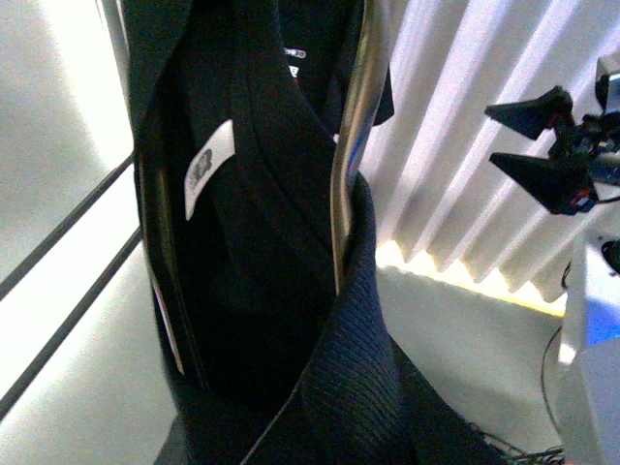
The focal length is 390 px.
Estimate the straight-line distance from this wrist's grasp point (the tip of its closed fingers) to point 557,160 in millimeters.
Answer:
368

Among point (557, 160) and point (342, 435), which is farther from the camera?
point (557, 160)

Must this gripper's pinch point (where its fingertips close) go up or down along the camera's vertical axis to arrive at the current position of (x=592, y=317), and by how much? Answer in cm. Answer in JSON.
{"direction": "down", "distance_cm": 7.5}

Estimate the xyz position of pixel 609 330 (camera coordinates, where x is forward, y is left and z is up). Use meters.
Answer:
(0.433, -0.340, -0.105)

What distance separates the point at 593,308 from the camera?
45.9 centimetres

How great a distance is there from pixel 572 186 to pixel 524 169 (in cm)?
4.4

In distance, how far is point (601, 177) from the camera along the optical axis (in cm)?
37.6

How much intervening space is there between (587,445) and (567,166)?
239mm

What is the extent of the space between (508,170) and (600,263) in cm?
25.7

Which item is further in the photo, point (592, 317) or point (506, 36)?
point (506, 36)

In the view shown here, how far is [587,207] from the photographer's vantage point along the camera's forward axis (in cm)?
35.7

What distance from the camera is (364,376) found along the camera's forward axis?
67mm

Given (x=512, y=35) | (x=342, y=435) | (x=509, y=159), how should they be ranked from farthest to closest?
(x=512, y=35) → (x=509, y=159) → (x=342, y=435)

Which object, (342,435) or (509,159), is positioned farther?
(509,159)

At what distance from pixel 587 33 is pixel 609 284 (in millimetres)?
783

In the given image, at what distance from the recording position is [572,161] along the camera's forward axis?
14.33 inches

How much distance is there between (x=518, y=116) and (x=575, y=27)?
29.36 inches

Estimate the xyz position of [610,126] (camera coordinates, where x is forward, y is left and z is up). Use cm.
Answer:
(36.9, -29.0, 10.8)

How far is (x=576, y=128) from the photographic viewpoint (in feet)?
1.31

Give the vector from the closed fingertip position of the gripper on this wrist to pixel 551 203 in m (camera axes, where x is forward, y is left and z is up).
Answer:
(0.274, -0.227, 0.052)

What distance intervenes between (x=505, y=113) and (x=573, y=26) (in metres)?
0.75

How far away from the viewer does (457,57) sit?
1176 mm

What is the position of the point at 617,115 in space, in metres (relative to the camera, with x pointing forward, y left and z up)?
(0.363, -0.292, 0.116)

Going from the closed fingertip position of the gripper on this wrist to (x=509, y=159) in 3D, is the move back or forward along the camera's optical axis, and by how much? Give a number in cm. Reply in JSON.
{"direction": "forward", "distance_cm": 27.1}

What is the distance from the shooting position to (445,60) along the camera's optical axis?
1203 mm

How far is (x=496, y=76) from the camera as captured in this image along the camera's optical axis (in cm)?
115.8

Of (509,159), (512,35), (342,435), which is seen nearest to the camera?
(342,435)
